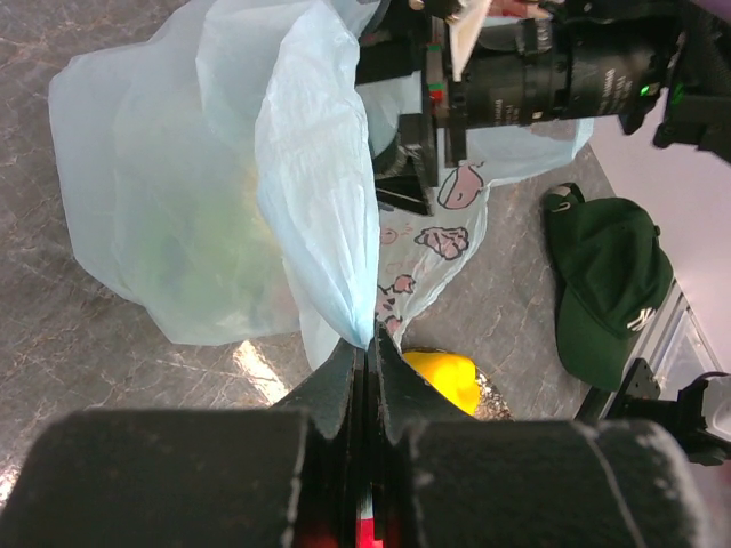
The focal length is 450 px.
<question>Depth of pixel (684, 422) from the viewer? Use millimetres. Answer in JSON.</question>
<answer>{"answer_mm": 531}</answer>
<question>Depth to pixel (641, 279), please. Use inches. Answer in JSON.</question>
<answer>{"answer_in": 21.4}</answer>
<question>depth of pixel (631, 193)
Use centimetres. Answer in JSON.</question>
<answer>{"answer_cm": 73.6}</answer>
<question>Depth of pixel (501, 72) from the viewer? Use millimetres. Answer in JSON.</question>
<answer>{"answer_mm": 239}</answer>
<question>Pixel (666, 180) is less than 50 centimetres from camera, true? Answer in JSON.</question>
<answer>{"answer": false}</answer>
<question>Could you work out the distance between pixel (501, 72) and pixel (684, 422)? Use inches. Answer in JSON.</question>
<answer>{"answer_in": 20.1}</answer>
